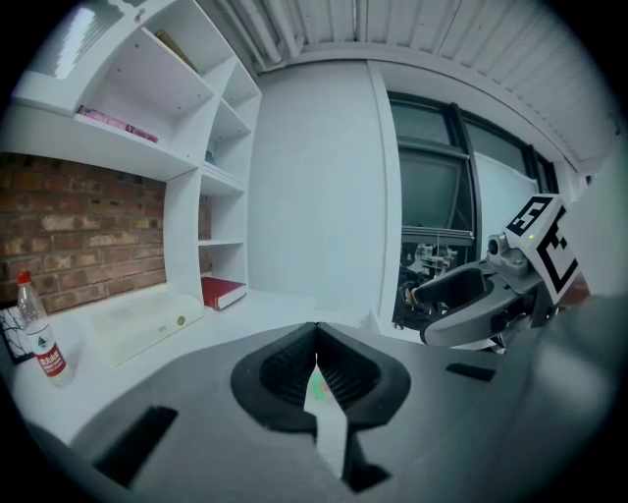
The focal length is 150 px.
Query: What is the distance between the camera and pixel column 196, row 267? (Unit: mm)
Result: 414 mm
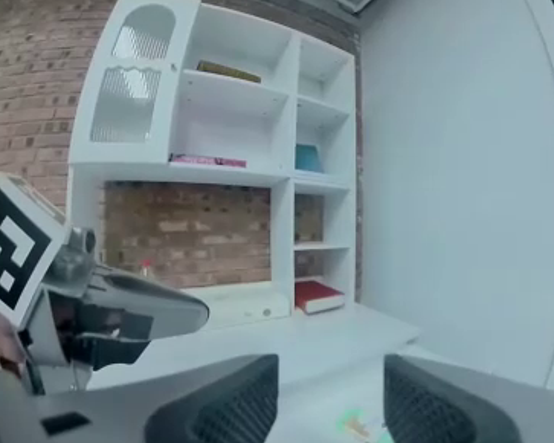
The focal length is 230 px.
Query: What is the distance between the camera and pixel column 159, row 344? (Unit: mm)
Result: 590 mm
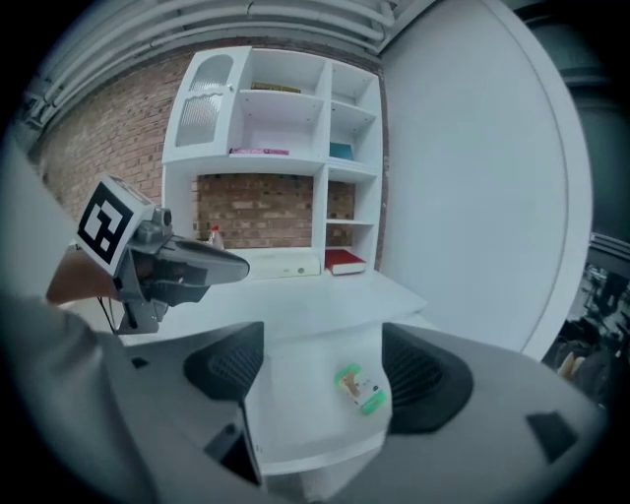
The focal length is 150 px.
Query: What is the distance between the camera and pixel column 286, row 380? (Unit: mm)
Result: 307 mm
